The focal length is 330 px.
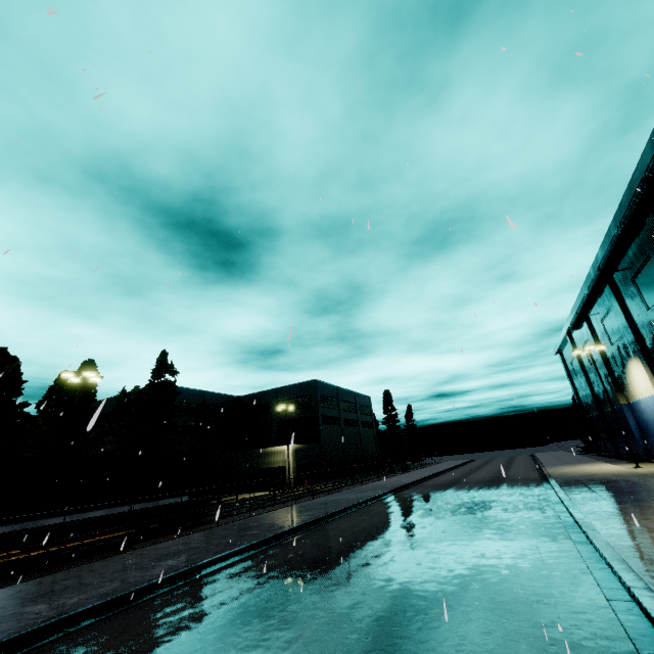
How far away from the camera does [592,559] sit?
8.21 meters

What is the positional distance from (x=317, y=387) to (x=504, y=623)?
155ft

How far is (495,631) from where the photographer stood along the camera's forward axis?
567 cm

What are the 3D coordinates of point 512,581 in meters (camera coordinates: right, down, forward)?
(4.30, 5.91, 7.58)

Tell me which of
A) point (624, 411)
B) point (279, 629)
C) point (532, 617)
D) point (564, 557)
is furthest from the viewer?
point (624, 411)

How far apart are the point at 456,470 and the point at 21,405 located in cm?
5237

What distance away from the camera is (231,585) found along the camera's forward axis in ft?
30.8

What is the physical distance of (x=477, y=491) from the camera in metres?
23.2

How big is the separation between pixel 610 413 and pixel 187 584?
1811 inches

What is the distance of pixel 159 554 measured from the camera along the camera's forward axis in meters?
12.9

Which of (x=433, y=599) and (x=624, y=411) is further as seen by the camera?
(x=624, y=411)

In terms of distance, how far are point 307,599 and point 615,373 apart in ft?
125

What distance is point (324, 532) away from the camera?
1495 cm

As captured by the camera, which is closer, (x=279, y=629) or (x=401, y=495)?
(x=279, y=629)

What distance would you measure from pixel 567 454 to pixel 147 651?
62.9 m

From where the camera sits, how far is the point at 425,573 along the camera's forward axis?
28.4 feet

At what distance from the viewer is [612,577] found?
706cm

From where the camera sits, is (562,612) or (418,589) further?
(418,589)

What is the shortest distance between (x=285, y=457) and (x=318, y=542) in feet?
99.9

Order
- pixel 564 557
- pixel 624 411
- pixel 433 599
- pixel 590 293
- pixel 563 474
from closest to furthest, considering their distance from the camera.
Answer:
pixel 433 599, pixel 564 557, pixel 563 474, pixel 590 293, pixel 624 411

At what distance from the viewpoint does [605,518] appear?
36.5 feet

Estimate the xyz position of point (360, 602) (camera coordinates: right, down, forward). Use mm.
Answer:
(748, 6201, 7363)

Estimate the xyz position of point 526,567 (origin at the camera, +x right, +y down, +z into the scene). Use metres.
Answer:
(5.09, 6.13, 8.34)
